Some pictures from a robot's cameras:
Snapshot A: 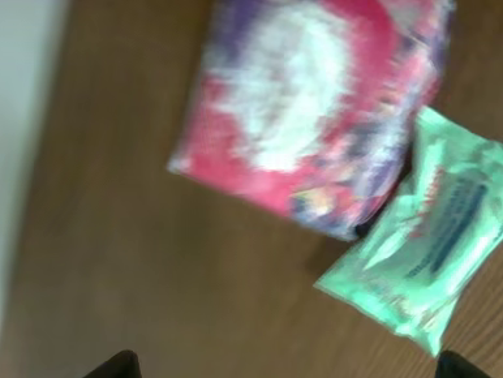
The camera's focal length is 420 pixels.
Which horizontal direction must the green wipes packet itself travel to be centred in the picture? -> left
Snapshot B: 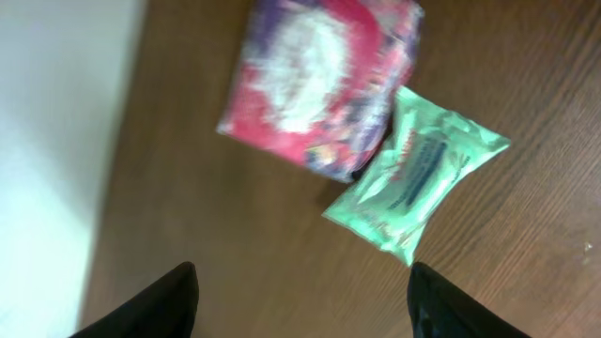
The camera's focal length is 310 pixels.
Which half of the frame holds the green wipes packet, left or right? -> right
